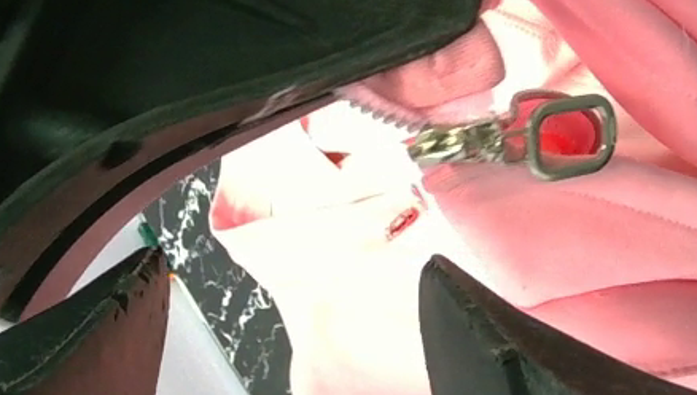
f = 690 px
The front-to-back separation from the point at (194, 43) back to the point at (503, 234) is 5 centimeters.
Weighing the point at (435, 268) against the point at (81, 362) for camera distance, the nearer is the point at (81, 362).
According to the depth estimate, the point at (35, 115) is 12 centimeters from the camera.
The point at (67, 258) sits 14 centimeters from the camera.
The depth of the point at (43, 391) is 8 centimeters.
